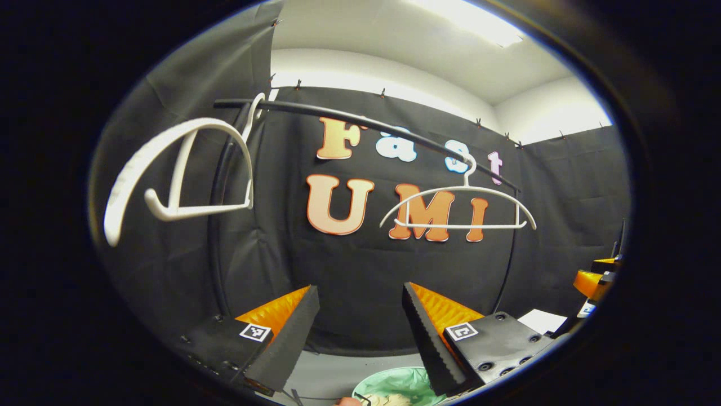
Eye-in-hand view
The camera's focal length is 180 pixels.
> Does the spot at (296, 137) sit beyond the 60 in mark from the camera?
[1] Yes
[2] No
[2] No
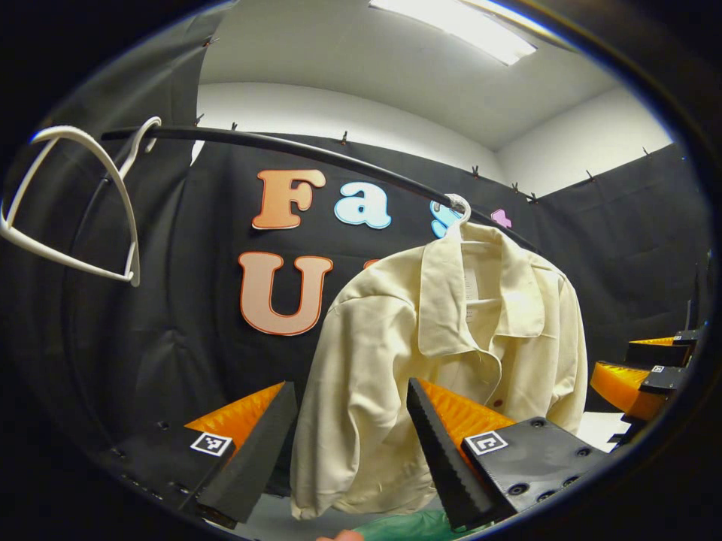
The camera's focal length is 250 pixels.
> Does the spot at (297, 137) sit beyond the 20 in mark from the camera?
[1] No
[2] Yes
[2] Yes
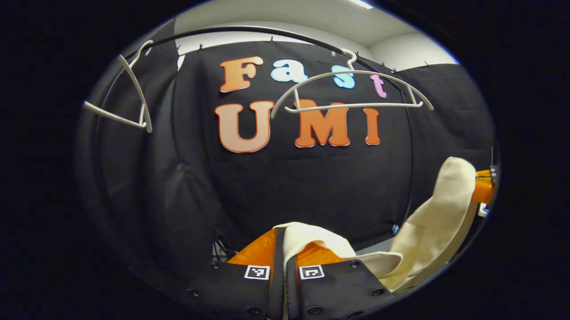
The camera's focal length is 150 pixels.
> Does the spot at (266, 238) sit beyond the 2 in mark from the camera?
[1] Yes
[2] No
[1] Yes
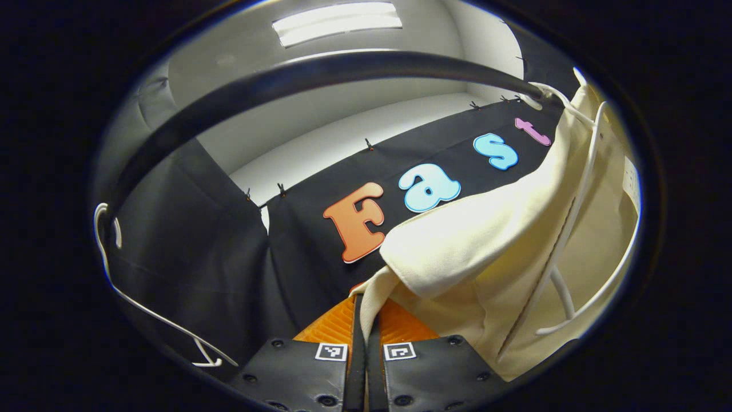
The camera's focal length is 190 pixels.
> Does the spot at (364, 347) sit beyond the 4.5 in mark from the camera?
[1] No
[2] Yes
[1] No
